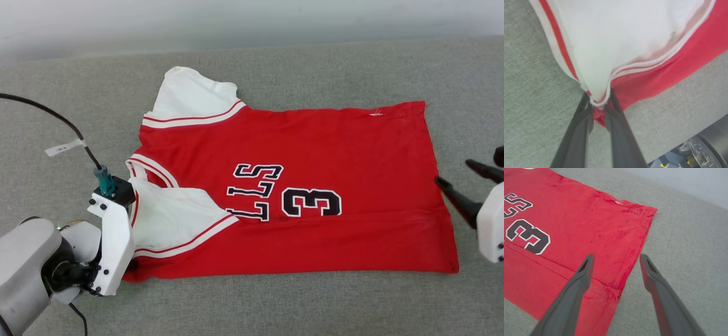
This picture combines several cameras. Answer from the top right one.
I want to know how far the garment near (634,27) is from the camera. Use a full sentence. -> From the lens, the garment near (634,27) is about 0.089 m away.
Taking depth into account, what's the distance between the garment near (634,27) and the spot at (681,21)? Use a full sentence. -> Between the garment near (634,27) and the spot at (681,21), the distance is 0.034 m.
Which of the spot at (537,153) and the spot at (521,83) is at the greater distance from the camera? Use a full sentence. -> In terms of distance to the camera, between the spot at (537,153) and the spot at (521,83) the larger belongs to the spot at (537,153).
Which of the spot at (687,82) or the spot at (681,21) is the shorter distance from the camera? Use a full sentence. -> In the depth comparison of the spot at (687,82) and the spot at (681,21), the closer one is the spot at (681,21).
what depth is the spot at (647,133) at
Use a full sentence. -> The distance between the camera and the spot at (647,133) comes out to 0.142 m.
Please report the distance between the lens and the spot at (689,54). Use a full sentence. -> Seen from the camera, the spot at (689,54) lies at a depth of 0.108 m.
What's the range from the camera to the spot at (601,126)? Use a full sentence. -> The scene depth at the spot at (601,126) is 0.120 m.
